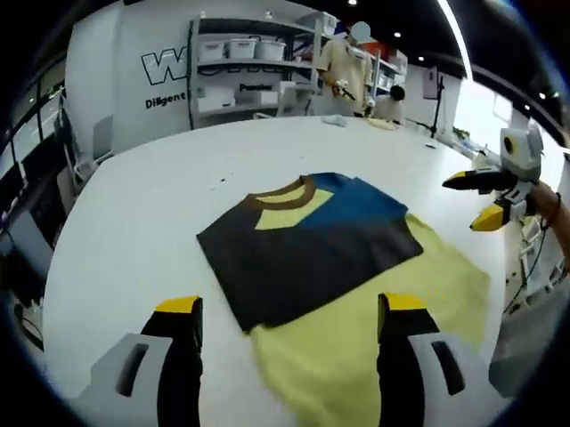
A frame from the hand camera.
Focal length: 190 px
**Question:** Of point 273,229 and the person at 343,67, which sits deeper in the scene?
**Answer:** The person at 343,67.

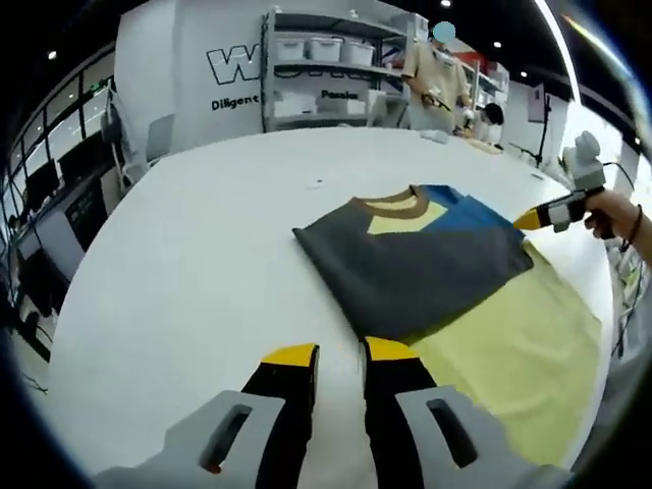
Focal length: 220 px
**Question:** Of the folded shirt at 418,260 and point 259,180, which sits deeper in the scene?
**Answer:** Point 259,180.

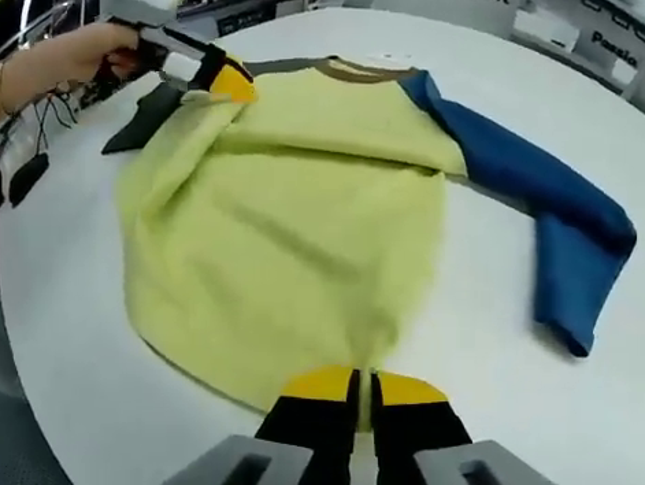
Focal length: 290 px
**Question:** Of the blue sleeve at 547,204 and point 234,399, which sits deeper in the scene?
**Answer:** The blue sleeve at 547,204.

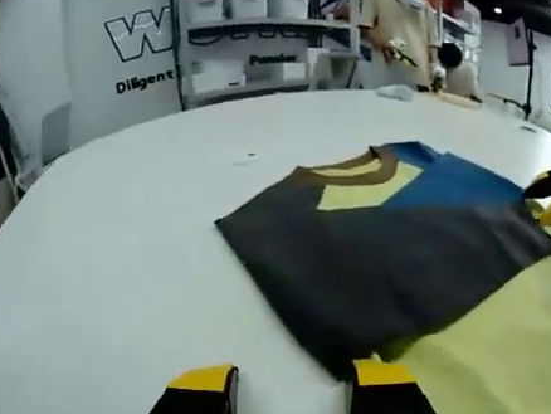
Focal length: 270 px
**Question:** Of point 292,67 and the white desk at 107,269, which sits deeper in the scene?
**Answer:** Point 292,67.

